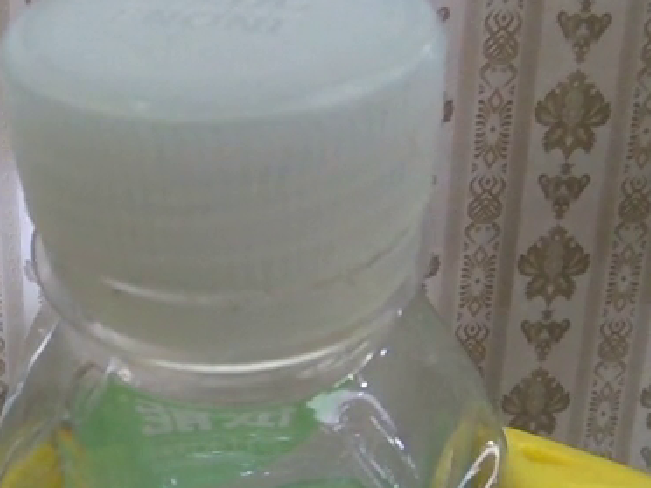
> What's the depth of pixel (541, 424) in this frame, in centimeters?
About 68 cm.
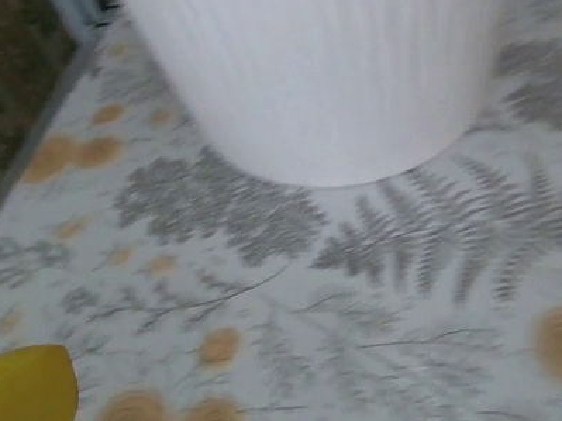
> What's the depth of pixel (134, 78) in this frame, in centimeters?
About 45 cm.
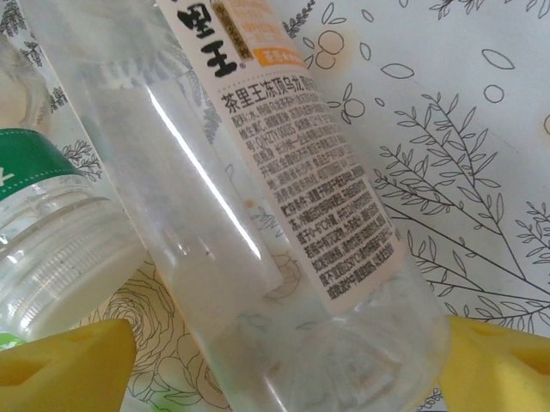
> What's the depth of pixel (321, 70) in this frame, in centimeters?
About 12 cm.
